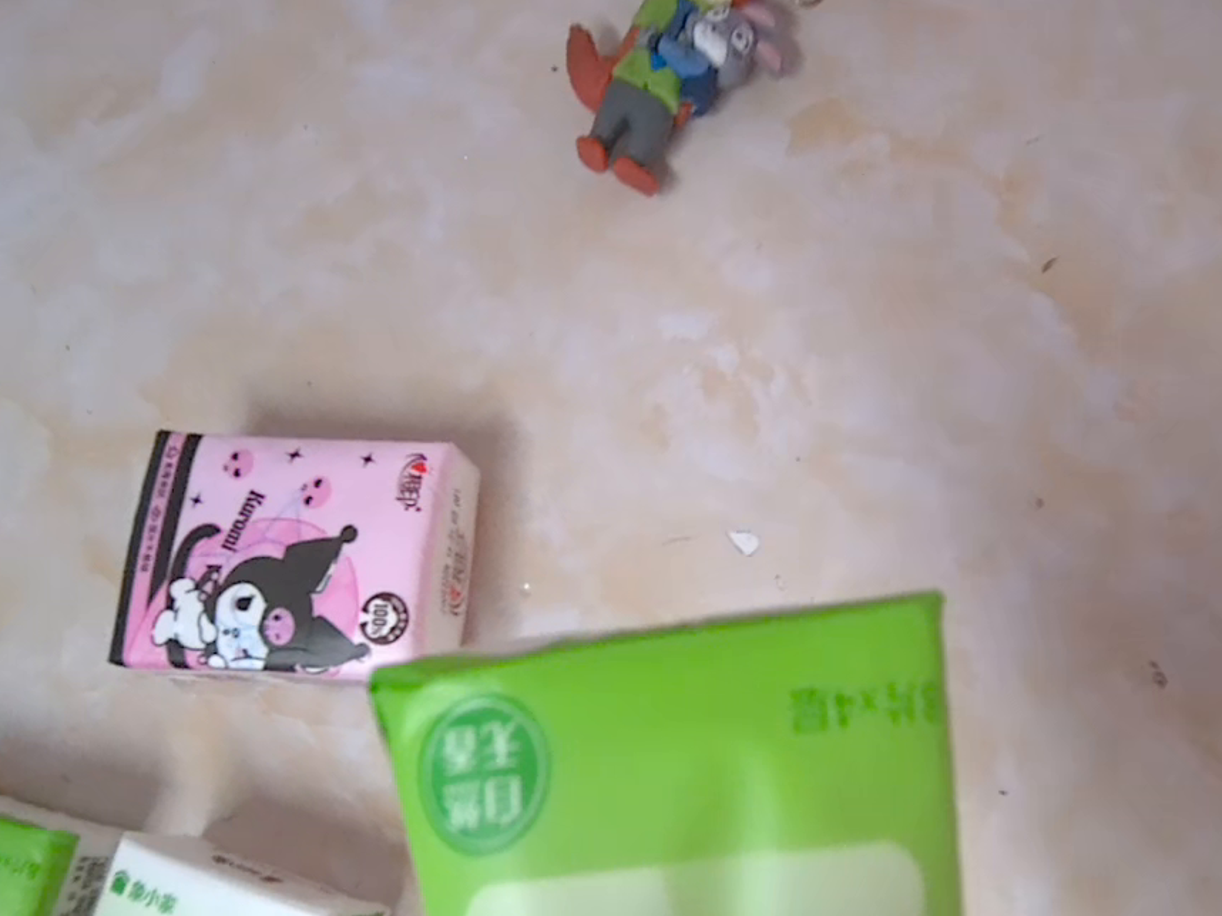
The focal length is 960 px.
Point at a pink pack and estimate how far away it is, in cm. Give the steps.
Pixel: (295, 546)
Endpoints: (129, 548), (469, 564)
Size in pixels = sqrt((469 - 129)^2 + (564 - 548)^2) = 340 px
Real size: about 7.8 cm
Distance = focal length * real size / size in pixels = 960 * 7.8 / 340 = 22.0 cm
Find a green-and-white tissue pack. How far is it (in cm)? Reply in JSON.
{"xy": [674, 801], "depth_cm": 8.2}
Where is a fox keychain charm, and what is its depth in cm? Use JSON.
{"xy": [702, 36], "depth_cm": 25.4}
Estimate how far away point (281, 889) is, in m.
0.206
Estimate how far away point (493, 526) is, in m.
0.245
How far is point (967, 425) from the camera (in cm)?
23.9
